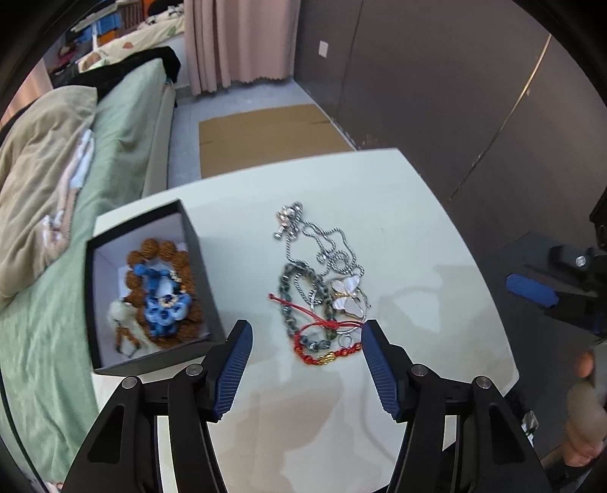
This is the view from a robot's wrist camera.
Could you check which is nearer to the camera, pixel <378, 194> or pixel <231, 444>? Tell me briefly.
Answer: Pixel <231, 444> is closest.
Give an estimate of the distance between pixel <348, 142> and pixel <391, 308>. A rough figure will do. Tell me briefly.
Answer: Close to 1.01 meters.
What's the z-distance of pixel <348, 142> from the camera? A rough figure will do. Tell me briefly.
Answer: 0.99 meters, roughly.
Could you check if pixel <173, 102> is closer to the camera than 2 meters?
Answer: yes
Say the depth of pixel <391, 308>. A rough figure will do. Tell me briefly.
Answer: About 0.20 meters.
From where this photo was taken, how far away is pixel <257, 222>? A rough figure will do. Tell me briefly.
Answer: It's about 0.23 meters away.
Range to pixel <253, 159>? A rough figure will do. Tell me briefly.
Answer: It's about 0.89 meters away.
